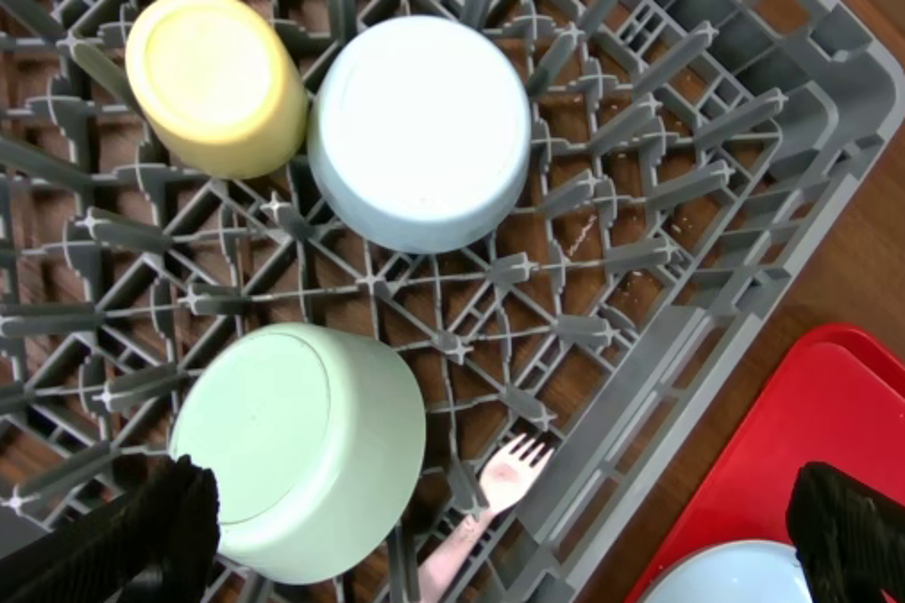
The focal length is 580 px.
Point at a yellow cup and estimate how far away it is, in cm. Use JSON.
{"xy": [213, 77], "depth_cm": 22.0}
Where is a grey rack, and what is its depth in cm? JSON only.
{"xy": [714, 84], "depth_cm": 38.5}
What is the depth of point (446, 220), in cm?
27.2
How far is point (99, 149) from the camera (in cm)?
32.8
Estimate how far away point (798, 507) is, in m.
0.09
